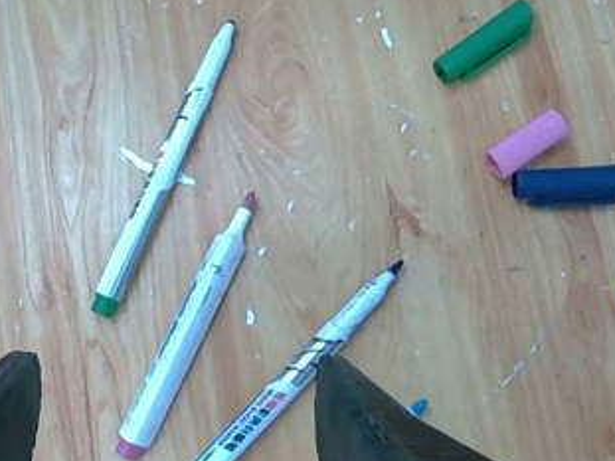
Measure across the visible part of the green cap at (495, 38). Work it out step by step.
Actual size ≈ 4.3 cm
Edge pixels: (439, 78), (533, 13)
Size in the image = sqrt((533 - 439)^2 + (78 - 13)^2) = 114 px
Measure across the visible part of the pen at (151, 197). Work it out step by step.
Actual size ≈ 12.8 cm
Edge pixels: (100, 312), (231, 22)
Size in the image = sqrt((231 - 100)^2 + (312 - 22)^2) = 318 px
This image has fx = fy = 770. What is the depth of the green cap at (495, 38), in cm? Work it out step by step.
Depth = focal length * actual size / size in the image = 770 * 4.3 / 114 = 29.0 cm
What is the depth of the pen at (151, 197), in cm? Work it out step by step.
Depth = focal length * actual size / size in the image = 770 * 12.8 / 318 = 31.0 cm
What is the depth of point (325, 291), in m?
0.299
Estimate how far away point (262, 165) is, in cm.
30.9
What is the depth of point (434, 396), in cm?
28.9
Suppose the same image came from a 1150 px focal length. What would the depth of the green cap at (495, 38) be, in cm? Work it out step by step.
Depth = focal length * actual size / size in the image = 1150 * 4.3 / 114 = 43.4 cm
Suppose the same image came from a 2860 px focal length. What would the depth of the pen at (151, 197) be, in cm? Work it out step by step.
Depth = focal length * actual size / size in the image = 2860 * 12.8 / 318 = 115.1 cm
